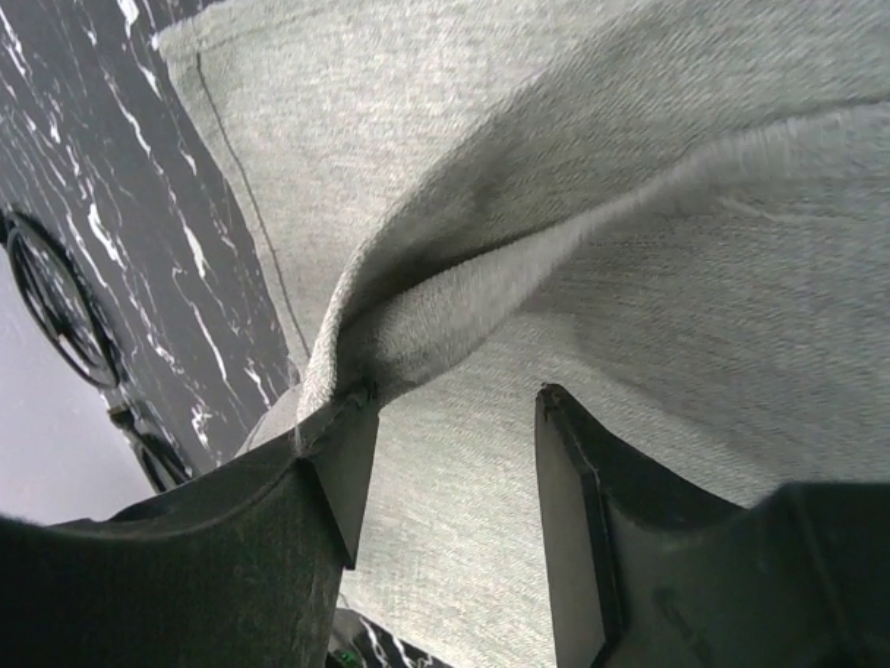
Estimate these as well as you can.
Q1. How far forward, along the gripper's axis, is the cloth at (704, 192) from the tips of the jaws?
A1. 15mm

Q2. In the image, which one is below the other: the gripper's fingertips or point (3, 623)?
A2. point (3, 623)

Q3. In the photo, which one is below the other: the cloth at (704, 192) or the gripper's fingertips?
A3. the gripper's fingertips

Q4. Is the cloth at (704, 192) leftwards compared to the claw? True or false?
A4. false

